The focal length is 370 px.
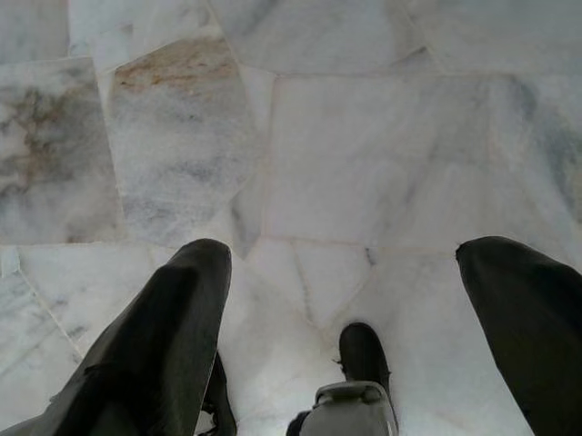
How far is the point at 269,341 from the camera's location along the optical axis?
0.667 meters

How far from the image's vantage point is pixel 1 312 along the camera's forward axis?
2.623 ft

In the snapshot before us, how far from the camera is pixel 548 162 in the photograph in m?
0.605

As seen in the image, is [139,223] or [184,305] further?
[139,223]

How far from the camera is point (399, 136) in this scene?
0.660 m

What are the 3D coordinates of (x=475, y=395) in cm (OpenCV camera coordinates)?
(29.8, 29.3, 58.8)

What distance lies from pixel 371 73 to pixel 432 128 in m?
0.154

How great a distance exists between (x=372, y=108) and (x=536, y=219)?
1.094 feet

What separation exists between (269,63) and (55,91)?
19.95 inches

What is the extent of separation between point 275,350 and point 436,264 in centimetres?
32.2

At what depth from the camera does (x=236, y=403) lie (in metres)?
0.667

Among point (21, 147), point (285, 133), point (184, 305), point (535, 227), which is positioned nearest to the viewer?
point (184, 305)

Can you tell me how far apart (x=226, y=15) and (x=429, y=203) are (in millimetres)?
558

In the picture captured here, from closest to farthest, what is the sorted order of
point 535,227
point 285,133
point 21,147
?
point 535,227, point 285,133, point 21,147

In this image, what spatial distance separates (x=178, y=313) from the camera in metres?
0.066

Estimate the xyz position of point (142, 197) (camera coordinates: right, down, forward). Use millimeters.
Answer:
(-304, -34, 754)

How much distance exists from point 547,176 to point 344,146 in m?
0.341

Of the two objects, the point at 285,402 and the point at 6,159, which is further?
the point at 6,159

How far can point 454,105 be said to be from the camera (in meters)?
0.647

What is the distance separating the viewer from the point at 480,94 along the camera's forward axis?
0.640m

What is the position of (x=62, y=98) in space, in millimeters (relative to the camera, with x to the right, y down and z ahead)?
(-518, -262, 830)

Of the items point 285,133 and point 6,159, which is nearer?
point 285,133

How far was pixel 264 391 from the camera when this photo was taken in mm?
658
